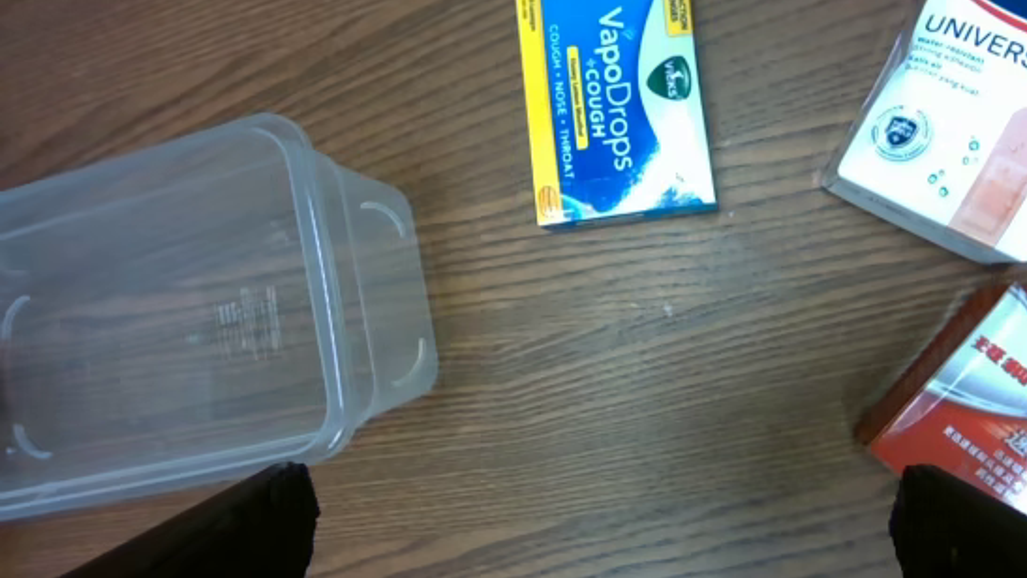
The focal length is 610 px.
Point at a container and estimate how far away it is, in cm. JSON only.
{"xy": [218, 333], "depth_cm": 34.4}
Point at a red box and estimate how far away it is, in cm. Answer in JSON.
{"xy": [1016, 408], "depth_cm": 22.9}
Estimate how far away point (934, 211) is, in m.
0.234
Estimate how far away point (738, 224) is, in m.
0.285
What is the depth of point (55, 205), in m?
0.266
